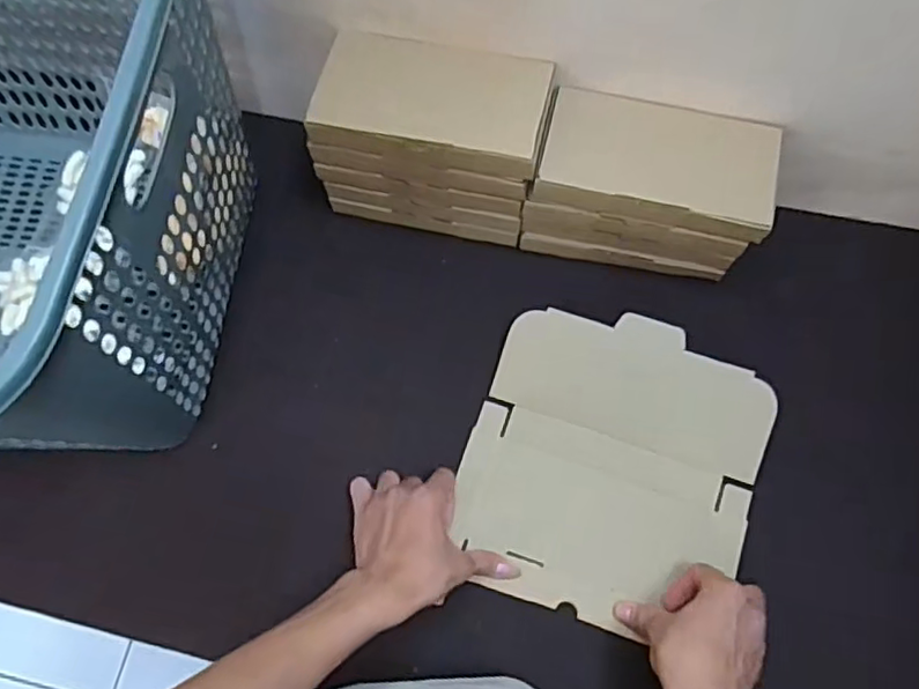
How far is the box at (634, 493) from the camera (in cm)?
62.6
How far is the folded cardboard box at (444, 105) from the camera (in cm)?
60.8
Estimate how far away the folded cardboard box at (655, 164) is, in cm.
61.0
